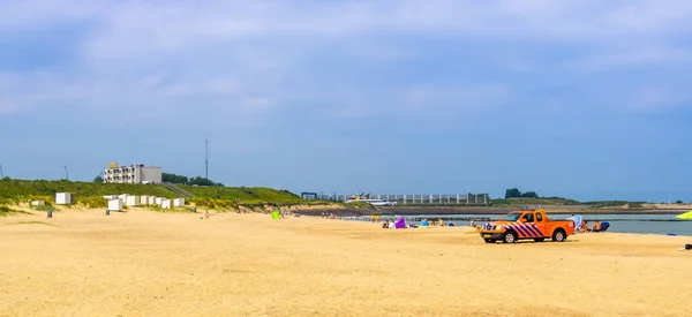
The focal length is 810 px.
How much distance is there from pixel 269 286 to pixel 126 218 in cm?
4292

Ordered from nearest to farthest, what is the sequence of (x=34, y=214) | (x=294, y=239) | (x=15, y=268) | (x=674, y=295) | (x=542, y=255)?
(x=674, y=295)
(x=15, y=268)
(x=542, y=255)
(x=294, y=239)
(x=34, y=214)

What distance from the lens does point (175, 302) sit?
44.2 feet

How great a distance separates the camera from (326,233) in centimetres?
4581

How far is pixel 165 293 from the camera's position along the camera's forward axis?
14.6 m

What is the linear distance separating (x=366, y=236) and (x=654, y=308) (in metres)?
28.4

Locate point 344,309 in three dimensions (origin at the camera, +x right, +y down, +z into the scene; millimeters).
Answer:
(-27, 2398, 12781)

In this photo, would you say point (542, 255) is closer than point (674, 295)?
No

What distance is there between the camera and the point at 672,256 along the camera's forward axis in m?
24.5

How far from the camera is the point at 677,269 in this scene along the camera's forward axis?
1962cm

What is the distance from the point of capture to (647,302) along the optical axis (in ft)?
44.8

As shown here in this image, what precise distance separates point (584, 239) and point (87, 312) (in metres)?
28.5

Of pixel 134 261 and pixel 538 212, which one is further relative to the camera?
pixel 538 212

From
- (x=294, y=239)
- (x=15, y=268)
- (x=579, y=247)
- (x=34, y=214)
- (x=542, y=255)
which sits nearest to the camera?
(x=15, y=268)

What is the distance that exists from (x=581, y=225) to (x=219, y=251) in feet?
90.0

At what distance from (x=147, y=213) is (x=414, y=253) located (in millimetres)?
46509

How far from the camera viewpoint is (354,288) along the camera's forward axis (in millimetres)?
15539

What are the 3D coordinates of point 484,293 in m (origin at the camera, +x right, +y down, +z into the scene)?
(2.57, 2.49, 14.88)

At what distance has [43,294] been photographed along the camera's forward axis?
14.1 m

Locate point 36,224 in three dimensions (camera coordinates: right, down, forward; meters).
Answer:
(-15.79, 3.35, 41.06)

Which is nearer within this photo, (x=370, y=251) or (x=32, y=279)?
(x=32, y=279)

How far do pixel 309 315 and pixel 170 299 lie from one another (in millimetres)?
3003

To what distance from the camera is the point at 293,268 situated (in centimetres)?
1997
